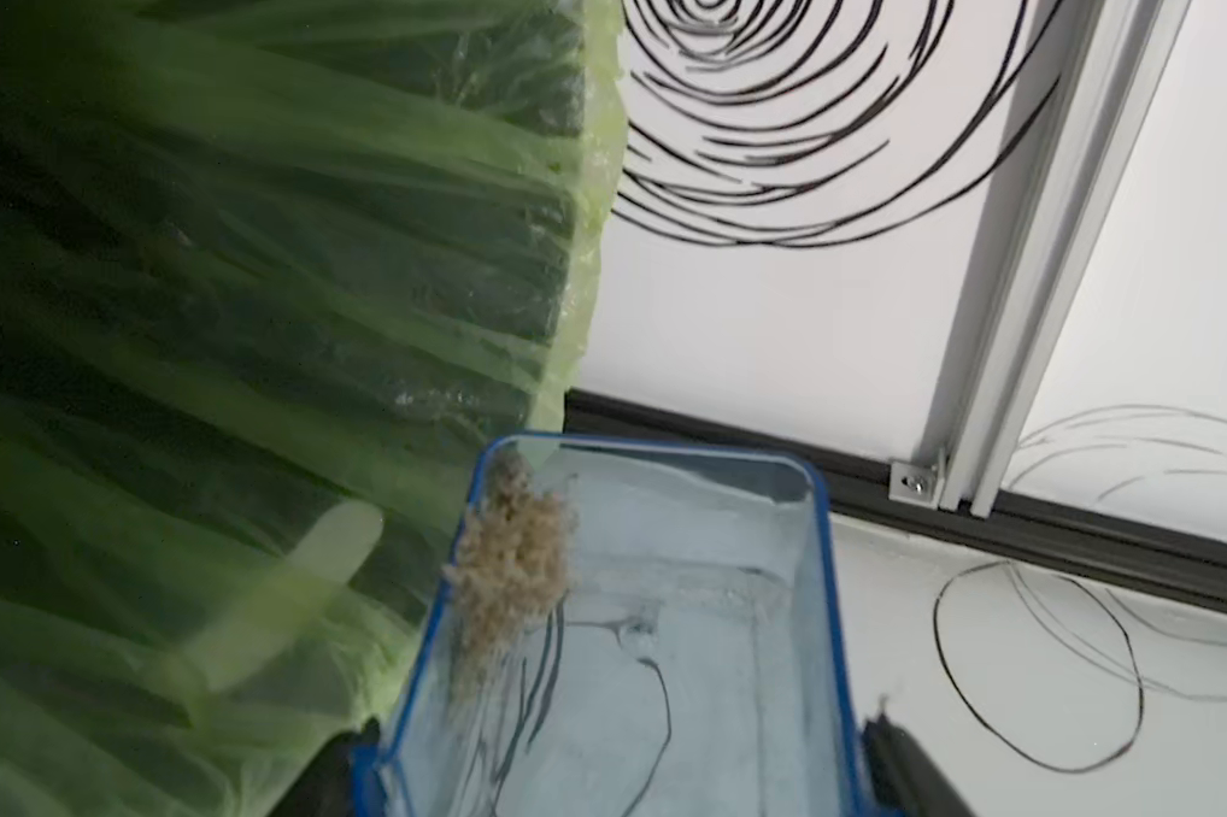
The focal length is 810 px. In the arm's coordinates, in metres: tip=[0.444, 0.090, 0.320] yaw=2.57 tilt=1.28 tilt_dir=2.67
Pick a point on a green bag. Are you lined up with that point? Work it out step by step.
Green bag: at (266, 130)
Going straight down, the gripper lands at: (450, 717)
Error right in the image: about 0.126 m, after correcting for the viewing angle (in raw pixels, the point is left of the landing spot)
Error up in the image: about 0.041 m
Image right, in the arm's axes = (cos(yaw), sin(yaw)) = (cos(2.57), sin(2.57)) = (-0.841, 0.541)
Image up, in the arm's axes = (-sin(yaw), cos(yaw)) = (-0.541, -0.841)
Move = error right * image right + error up * image up = 0.126 * (-0.841, 0.541) + 0.041 * (-0.541, -0.841) = (-0.128, 0.034) m
New position = tip + move = (0.444, 0.090) + (-0.128, 0.034) = (0.316, 0.124) m
Distance to move = sqrt((-0.128)^2 + 0.034^2) = 0.132 m
Lined up (within 0.02 m)? 0.132 >= 0.02, so no
